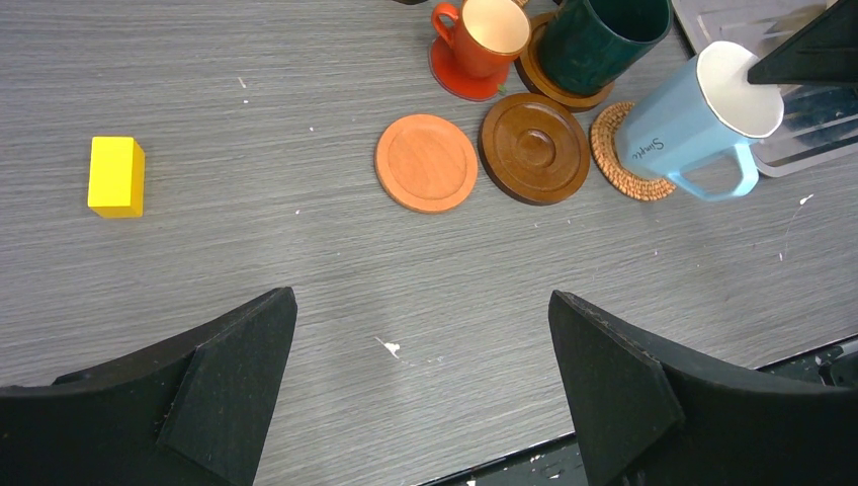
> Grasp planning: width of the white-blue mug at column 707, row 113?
8.9 centimetres
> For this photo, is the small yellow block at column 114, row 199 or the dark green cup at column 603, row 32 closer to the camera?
the small yellow block
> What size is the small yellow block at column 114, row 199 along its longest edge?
5.5 centimetres
